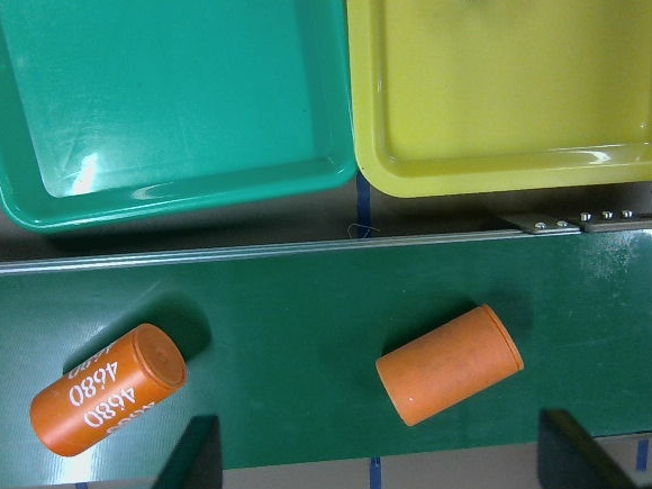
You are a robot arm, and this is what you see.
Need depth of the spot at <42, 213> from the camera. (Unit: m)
0.364
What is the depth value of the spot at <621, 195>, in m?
0.399
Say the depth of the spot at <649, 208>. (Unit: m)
0.402
